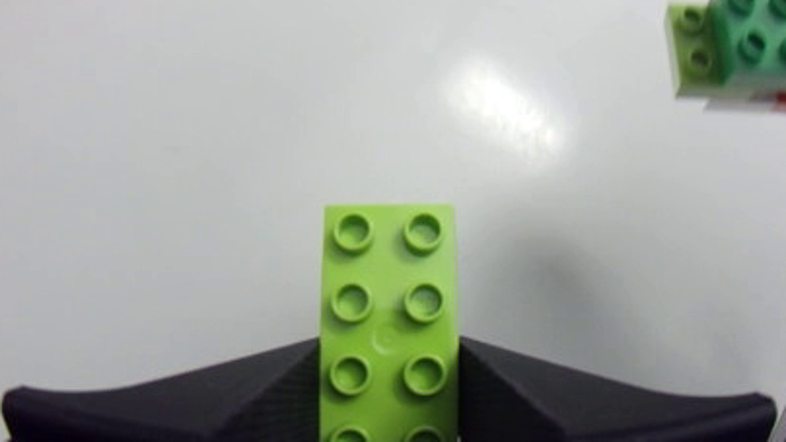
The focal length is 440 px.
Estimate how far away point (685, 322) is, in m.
0.229
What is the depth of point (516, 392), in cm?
6.0
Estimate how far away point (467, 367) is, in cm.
8.7
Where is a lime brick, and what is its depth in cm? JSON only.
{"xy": [390, 335], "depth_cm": 9.5}
